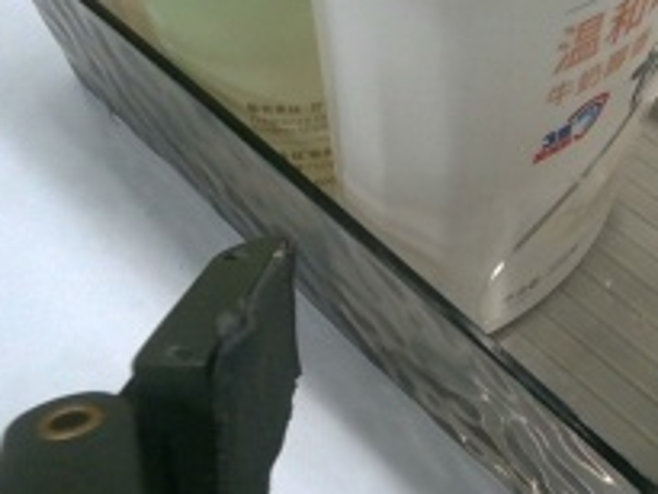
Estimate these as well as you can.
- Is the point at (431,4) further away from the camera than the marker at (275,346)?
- Not in the image
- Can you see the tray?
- Yep
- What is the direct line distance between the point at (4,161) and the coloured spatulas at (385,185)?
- Not in the image
